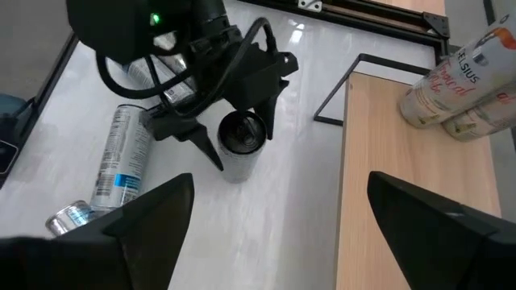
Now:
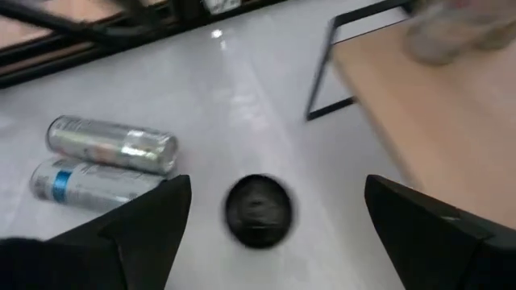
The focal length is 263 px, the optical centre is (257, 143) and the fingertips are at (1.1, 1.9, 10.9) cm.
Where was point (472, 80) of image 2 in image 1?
[427, 151]
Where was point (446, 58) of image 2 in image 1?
[416, 122]
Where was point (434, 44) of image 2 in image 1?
[412, 107]
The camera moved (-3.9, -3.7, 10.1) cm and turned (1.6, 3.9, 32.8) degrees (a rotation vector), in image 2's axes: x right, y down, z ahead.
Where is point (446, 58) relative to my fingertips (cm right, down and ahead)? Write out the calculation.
Match in image 1: (416, 122)
Lens distortion: small
Corrected for the turn = (416, 122) rotated by (-1.6, -3.9, -32.8) degrees = (360, 55)
Parallax in x = 360 - 446 = -86 px
Pixels from centre = 360 - 257 = 103 px
Depth = (focal length * move right - pixels from centre * move ahead) / parallax = (263 * (-3.9) - 103 * 10.1) / (-86) = (-1025.7 - 1040.3) / (-86) = -2066 / (-86) = 24.0 cm
Right of the camera ≈ 17.4 cm
Down from the camera ≈ -8.0 cm
Offset = (right, down, depth) - fingertips = (17.4, -8.0, 24.0) - (1.1, 1.9, 10.9) = (16.3, -9.9, 13.1) cm
Between the fingers? no
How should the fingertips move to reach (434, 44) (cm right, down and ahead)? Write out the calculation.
Match in image 1: (412, 107)
Lens distortion: small
Corrected for the turn = (412, 107) rotated by (-1.6, -3.9, -32.8) degrees = (349, 45)
Parallax in x = 349 - 434 = -85 px
Pixels from centre = 349 - 257 = 92 px
Depth = (focal length * move right - pixels from centre * move ahead) / parallax = (263 * (-3.9) - 92 * 10.1) / (-85) = (-1025.7 - 929.2) / (-85) = -1954.9 / (-85) = 23.0 cm
Right of the camera ≈ 15.7 cm
Down from the camera ≈ -8.8 cm
Offset = (right, down, depth) - fingertips = (15.7, -8.8, 23.0) - (1.1, 1.9, 10.9) = (14.6, -10.7, 12.1) cm
Between the fingers? no
